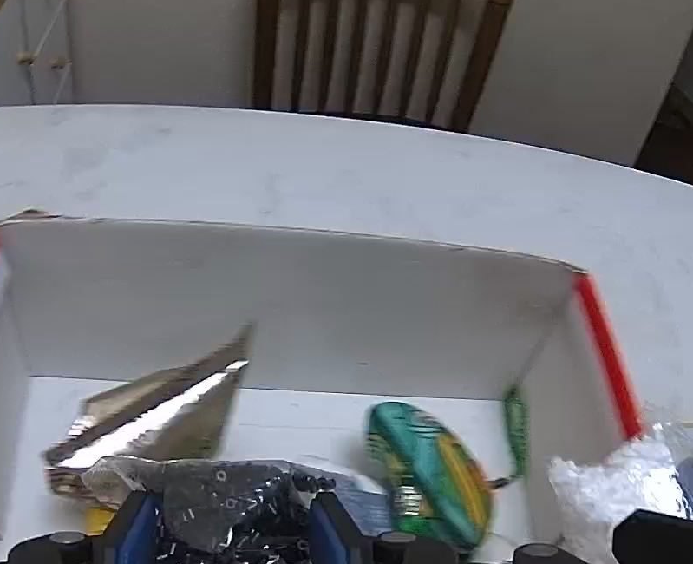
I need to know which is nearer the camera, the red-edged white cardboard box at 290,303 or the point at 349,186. red-edged white cardboard box at 290,303
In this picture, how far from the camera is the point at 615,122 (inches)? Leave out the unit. 54.9
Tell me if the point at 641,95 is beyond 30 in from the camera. Yes.
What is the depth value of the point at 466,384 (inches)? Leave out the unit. 14.2
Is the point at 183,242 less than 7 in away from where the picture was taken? No.
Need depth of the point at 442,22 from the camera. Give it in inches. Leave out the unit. 44.6
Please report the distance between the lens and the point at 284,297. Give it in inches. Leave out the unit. 12.0
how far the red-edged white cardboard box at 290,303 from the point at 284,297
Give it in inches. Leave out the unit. 0.2
